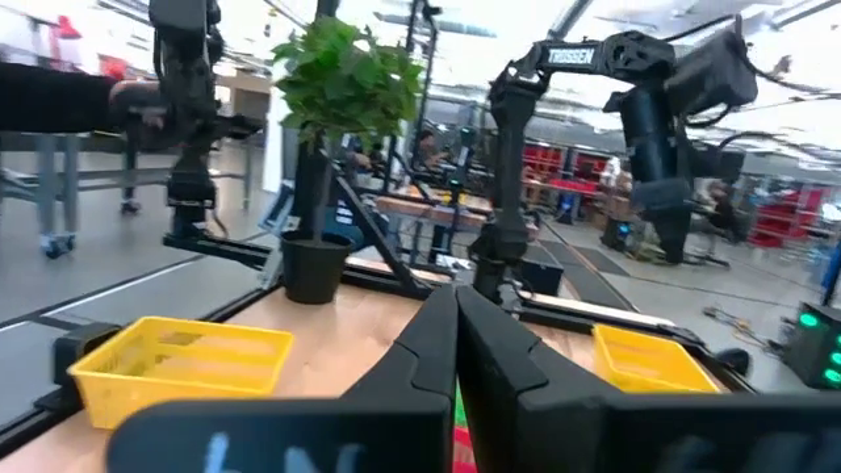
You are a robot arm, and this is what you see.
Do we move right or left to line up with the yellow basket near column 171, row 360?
Left
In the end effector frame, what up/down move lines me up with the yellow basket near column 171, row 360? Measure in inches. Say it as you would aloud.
Down: nine inches
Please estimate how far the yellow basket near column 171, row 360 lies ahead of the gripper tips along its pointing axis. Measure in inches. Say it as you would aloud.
Ten inches
